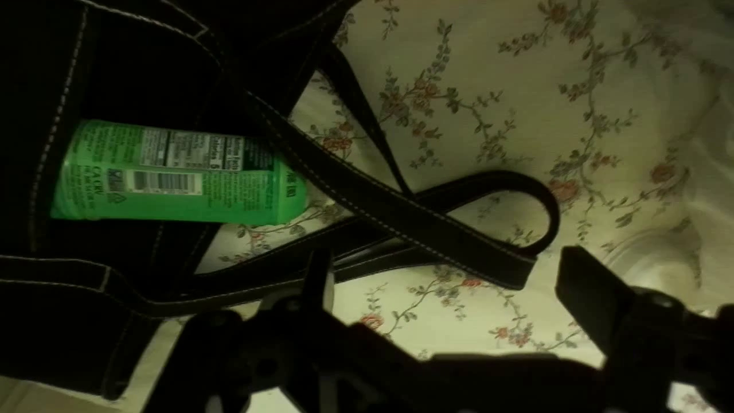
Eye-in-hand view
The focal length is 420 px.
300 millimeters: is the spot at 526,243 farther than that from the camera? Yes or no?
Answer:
Yes.
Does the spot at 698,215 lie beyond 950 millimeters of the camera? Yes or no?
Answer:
No.
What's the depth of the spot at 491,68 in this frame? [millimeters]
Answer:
~347 millimeters.
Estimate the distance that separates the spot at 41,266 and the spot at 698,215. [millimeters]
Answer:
~571 millimeters.
